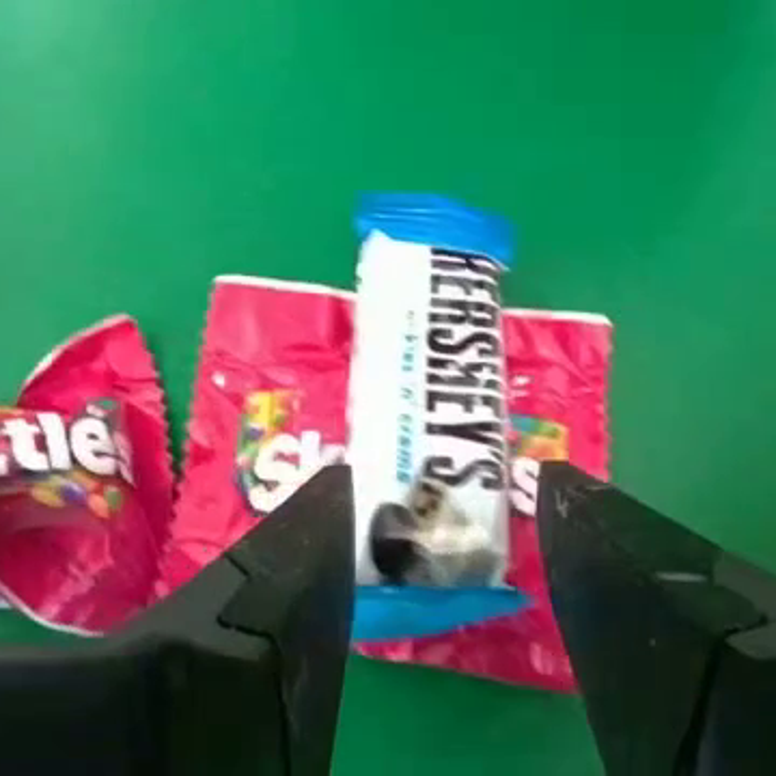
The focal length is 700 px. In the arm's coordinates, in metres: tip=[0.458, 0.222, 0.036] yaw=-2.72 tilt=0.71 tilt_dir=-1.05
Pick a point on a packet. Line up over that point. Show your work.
Packet: at (3, 503)
Where the gripper would land: (443, 511)
Error right in the image ≈ -0.077 m
Error up in the image ≈ 0.003 m
Image right, in the arm's axes = (cos(yaw), sin(yaw)) = (cos(-2.72), sin(-2.72)) = (-0.912, -0.409)
Image up, in the arm's axes = (-sin(yaw), cos(yaw)) = (0.409, -0.912)
Move = error right · image right + error up · image up = -0.077 · (-0.912, -0.409) + 0.003 · (0.409, -0.912) = (0.071, 0.029) m
Goal = tip + move = (0.458, 0.222) + (0.071, 0.029) = (0.529, 0.251) m
Length of the move = √(0.071² + 0.029²) = 0.077 m
Already lined up (within 0.02 m)? 0.077 ≥ 0.02, so no
